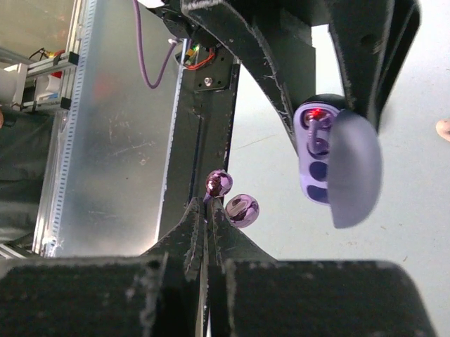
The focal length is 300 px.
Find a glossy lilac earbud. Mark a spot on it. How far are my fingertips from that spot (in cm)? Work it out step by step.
Where the fingertips would meet: pixel (207, 204), depth ≈ 14.9 cm
Glossy lilac earbud: pixel (242, 207), depth ≈ 14.6 cm
Forward = object depth − fingertip depth = 14.6 − 14.9 = -0.3 cm
Right of the fingertips ≈ 1.7 cm
Down from the fingertips ≈ 0.1 cm
Straight-line distance = √(forward² + right² + down²) = √((-0.3)² + 1.7² + 0.1²) = 1.7 cm
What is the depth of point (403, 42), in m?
0.15
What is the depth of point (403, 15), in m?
0.13
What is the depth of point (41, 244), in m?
0.78
